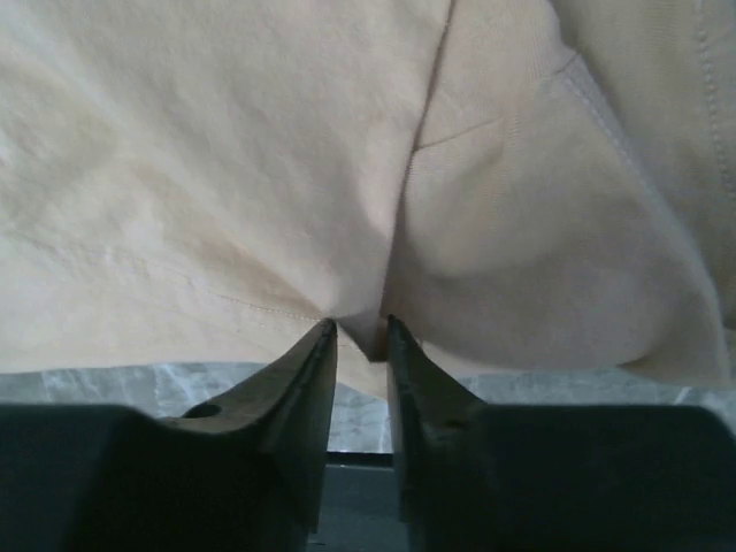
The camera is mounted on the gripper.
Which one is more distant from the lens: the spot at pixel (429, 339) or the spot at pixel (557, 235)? Of the spot at pixel (429, 339) and the spot at pixel (557, 235), the camera is farther from the spot at pixel (429, 339).
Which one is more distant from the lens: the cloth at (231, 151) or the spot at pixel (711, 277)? Of the cloth at (231, 151) and the spot at pixel (711, 277), the camera is farther from the cloth at (231, 151).
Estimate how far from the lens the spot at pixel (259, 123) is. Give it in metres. From the lens, the spot at pixel (259, 123) is about 0.139 m away.
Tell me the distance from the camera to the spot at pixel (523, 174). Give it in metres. From the viewpoint of this photo, the spot at pixel (523, 174) is 0.124 m away.
